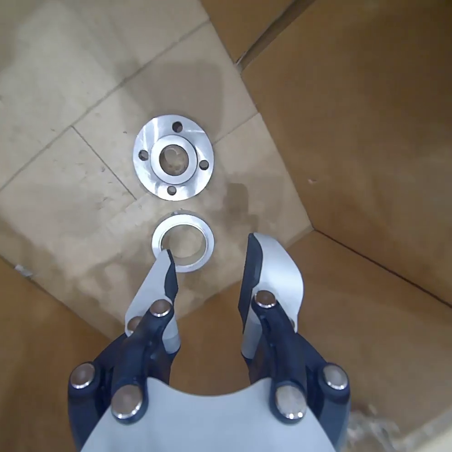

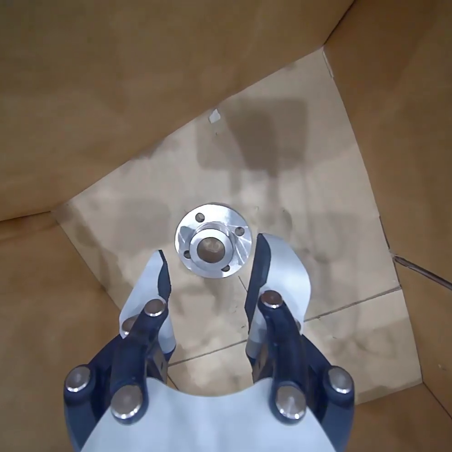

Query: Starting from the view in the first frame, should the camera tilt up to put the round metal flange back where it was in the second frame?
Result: yes
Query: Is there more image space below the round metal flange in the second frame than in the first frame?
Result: no
